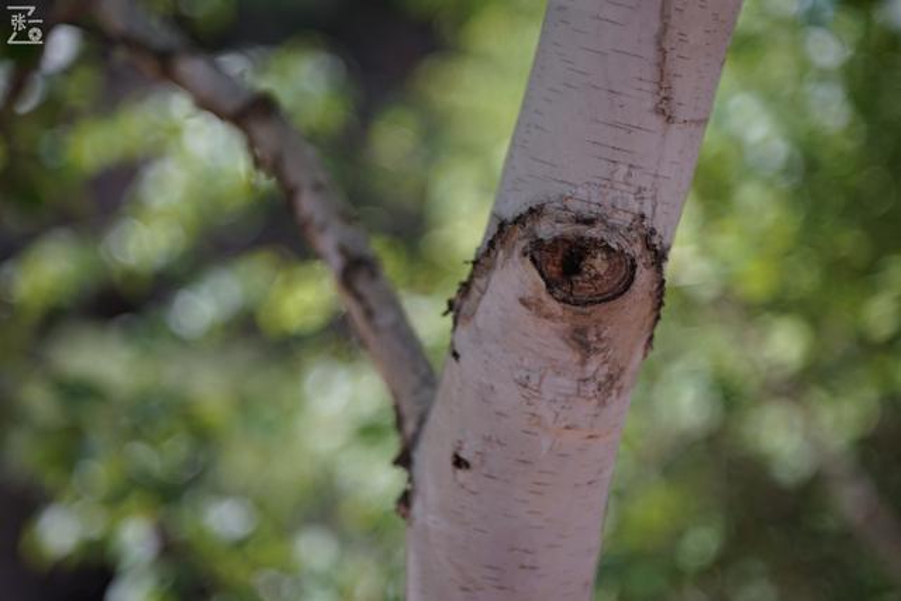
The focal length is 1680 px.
(1) What distance separates the spot at (456,393) from the camera?
(A) 22 cm
(B) 71 cm
(C) 40 cm
Solution: B
(2) Am I right that the spot at (639,337) is closer to the camera than the spot at (337,248), or not?
(A) Yes
(B) No
Solution: A
(3) Checking: how far is the spot at (613,134) from my camera right now?
(A) 38 cm
(B) 66 cm
(C) 118 cm
(D) 208 cm
Solution: B
(4) What depth does the camera see the tree knot near (582,269) at?
(A) 22 cm
(B) 38 cm
(C) 66 cm
(D) 13 cm
Solution: C
